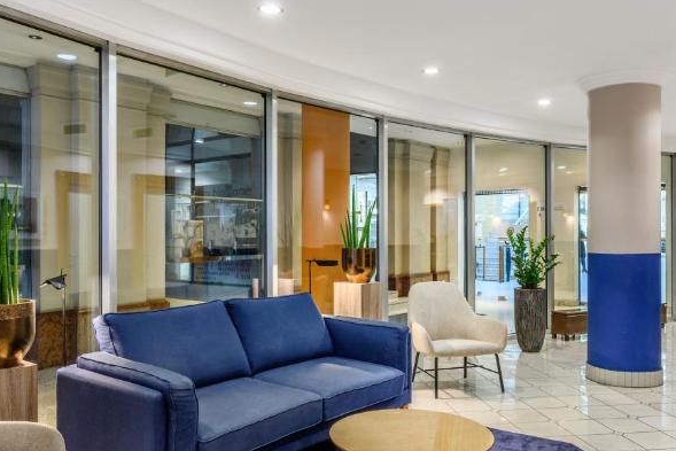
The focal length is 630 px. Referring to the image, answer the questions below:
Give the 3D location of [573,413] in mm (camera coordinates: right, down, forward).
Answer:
(1682, 1350, 4463)

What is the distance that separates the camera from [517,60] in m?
5.01

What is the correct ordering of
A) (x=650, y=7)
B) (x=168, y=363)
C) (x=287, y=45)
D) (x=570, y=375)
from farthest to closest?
(x=570, y=375), (x=287, y=45), (x=650, y=7), (x=168, y=363)

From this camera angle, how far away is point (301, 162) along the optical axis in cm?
541

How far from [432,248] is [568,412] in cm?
268

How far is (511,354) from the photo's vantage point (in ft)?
22.2

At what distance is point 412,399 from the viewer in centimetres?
480

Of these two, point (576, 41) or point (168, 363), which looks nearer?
point (168, 363)

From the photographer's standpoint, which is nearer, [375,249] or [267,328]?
[267,328]

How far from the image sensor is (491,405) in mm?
4680

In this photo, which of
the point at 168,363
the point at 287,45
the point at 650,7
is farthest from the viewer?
the point at 287,45

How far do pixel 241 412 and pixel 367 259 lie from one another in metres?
2.69

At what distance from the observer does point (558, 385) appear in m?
5.34

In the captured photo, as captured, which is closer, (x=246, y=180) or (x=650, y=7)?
(x=650, y=7)

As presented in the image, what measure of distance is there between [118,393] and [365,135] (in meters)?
3.95

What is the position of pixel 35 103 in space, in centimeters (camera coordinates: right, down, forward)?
(-173, -69, 364)

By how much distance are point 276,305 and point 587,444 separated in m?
2.12

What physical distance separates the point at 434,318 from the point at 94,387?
314 cm

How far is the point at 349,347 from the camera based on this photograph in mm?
4262

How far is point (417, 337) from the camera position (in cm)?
486

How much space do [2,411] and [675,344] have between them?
281 inches

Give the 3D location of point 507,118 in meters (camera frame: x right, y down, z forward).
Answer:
(1.93, -1.20, 7.27)

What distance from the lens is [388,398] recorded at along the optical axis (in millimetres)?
3874
